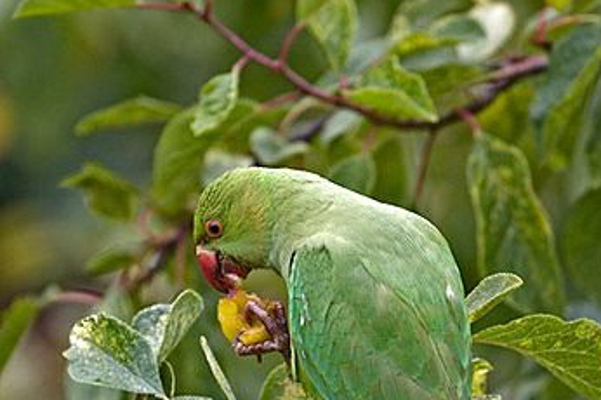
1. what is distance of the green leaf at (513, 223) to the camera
About 98.2 cm from the camera.
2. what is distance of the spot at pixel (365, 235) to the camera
About 82.3 cm from the camera.
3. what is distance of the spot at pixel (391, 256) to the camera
About 81.0 cm from the camera.
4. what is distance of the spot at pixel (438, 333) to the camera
About 78.5 cm from the camera.
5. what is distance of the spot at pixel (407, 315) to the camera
About 78.9 cm from the camera.
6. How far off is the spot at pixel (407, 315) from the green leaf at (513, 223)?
It's about 20.8 cm.
